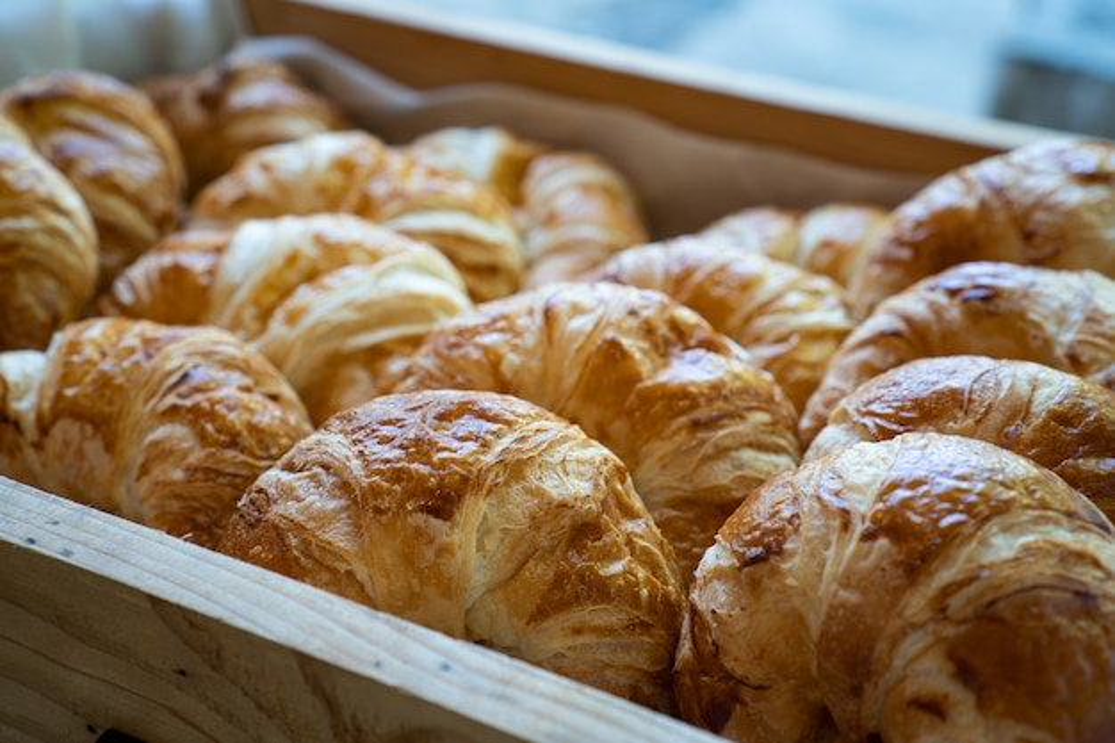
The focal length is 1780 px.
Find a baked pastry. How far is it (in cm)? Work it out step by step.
Position in the image: (478, 533)
Endpoints: (275, 465), (681, 604)
Span in pixels = √((681 − 275)² + (604 − 465)²) = 429 px
Real span ≈ 11.0 cm
Depth = focal length × real span / span in pixels = 1780 × 11.0 / 429 = 45.6 cm
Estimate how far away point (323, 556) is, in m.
0.45
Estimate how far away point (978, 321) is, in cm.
52.7
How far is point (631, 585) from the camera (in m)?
0.46
